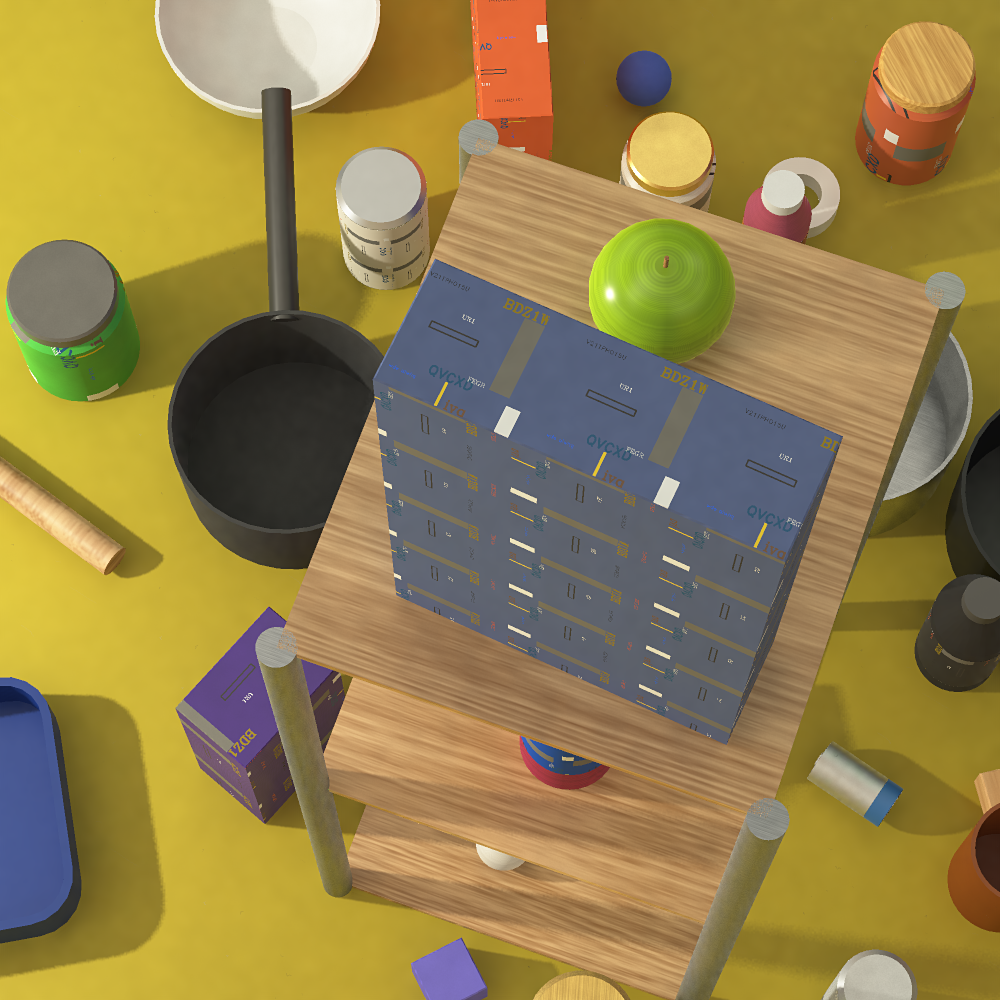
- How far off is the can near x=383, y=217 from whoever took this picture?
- 212 cm
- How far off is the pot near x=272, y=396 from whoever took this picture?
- 220 cm
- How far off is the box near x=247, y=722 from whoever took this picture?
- 194 cm
